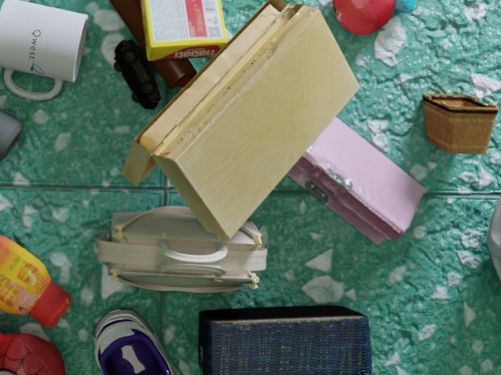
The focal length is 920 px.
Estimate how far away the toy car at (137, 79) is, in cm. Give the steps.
Endpoints: (119, 42), (157, 106)
True span ≈ 9.2 cm
Span in pixels = √((157 − 119)² + (106 − 42)²) = 74 px
Distance from the camera = focal length × true span / span in pixels = 920 × 9.2 / 74 = 114.4 cm
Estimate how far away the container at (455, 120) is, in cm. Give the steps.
Endpoints: (423, 112), (497, 112)
True span ≈ 9.2 cm
Span in pixels = 497 − 423 = 74 px
Distance from the camera = focal length × true span / span in pixels = 920 × 9.2 / 74 = 114.4 cm
